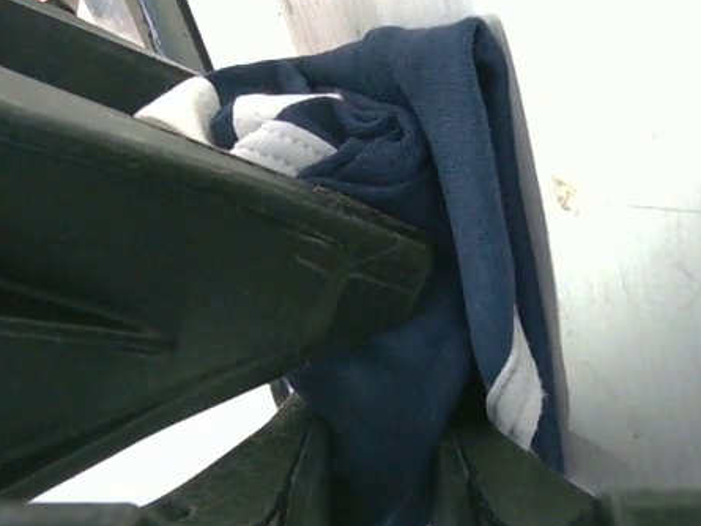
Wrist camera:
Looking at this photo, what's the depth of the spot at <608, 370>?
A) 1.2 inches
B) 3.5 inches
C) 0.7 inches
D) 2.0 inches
B)
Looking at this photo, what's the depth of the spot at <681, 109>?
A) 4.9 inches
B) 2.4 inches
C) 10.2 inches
B)
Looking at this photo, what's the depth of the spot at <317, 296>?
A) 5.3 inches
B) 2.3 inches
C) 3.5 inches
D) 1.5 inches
C)
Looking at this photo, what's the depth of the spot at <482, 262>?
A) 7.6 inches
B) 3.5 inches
B)
